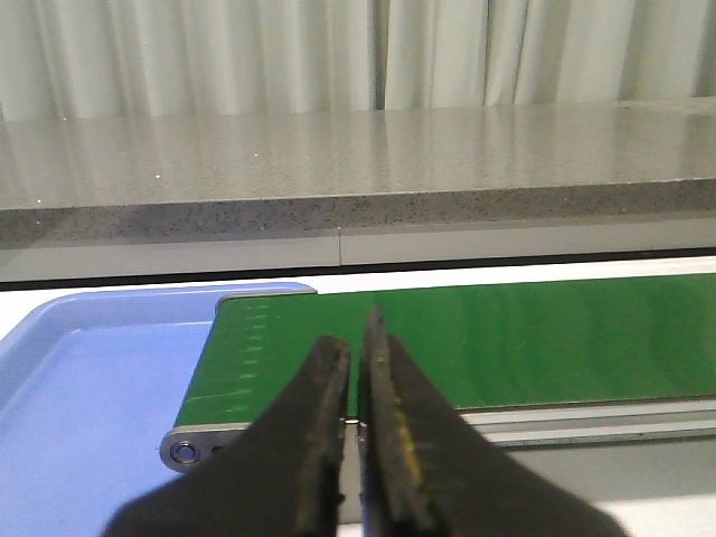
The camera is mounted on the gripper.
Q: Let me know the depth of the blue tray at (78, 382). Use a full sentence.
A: Seen from the camera, the blue tray at (78, 382) lies at a depth of 45.6 centimeters.
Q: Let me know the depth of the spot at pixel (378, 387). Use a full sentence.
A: Seen from the camera, the spot at pixel (378, 387) lies at a depth of 9.3 centimeters.
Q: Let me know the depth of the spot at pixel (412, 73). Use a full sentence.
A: Seen from the camera, the spot at pixel (412, 73) lies at a depth of 115.4 centimeters.
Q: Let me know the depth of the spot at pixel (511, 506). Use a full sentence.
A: Seen from the camera, the spot at pixel (511, 506) lies at a depth of 6.2 centimeters.
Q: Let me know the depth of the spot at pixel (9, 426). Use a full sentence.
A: Seen from the camera, the spot at pixel (9, 426) lies at a depth of 40.7 centimeters.
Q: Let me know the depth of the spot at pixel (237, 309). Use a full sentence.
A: Seen from the camera, the spot at pixel (237, 309) lies at a depth of 42.5 centimeters.
